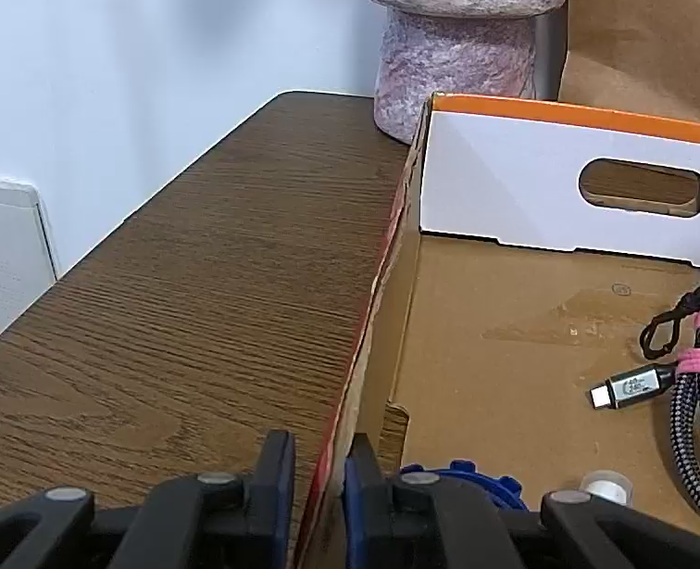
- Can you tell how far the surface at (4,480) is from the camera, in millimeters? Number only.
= 227
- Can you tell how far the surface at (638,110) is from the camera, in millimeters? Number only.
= 422
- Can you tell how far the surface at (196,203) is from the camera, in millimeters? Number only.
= 395
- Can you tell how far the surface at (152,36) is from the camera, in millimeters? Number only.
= 605
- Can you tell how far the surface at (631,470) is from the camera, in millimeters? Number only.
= 228
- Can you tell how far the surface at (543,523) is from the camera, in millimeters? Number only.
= 89
